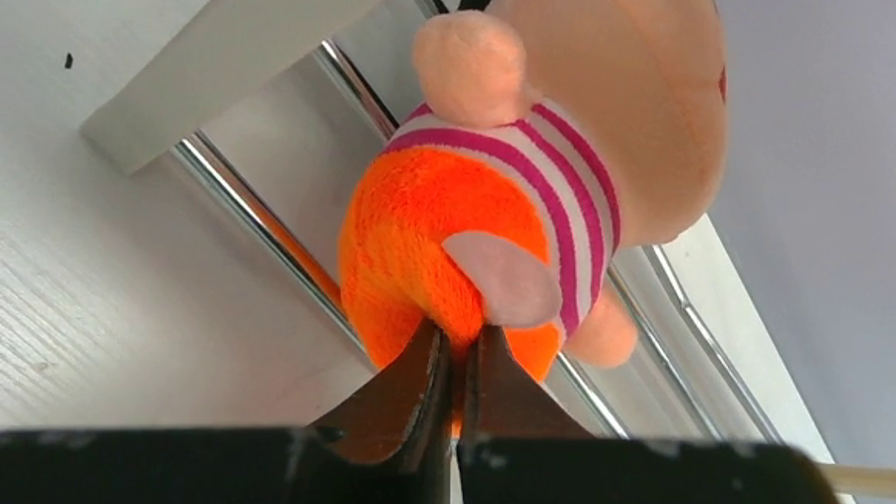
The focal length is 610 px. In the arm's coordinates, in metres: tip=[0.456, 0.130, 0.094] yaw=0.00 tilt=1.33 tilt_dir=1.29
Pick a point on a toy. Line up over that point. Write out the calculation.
Toy: pixel (563, 142)
Going straight down, the gripper lands at: (469, 318)
Offset right in the picture ≈ 0.008 m
Offset up in the picture ≈ 0.044 m
Picture right, in the arm's axes = (cos(yaw), sin(yaw)) = (cos(0.00), sin(0.00)) = (1.000, 0.000)
Picture up, in the arm's axes = (-sin(yaw), cos(yaw)) = (0.000, 1.000)
Move = offset right · picture right + offset up · picture up = 0.008 · (1.000, 0.000) + 0.044 · (0.000, 1.000) = (0.008, 0.044) m
Goal = tip + move = (0.456, 0.130) + (0.008, 0.044) = (0.464, 0.174) m
Length of the move = √(0.008² + 0.044²) = 0.045 m
Lined up to begin with (within 0.02 m)? 0.045 ≥ 0.02, so no
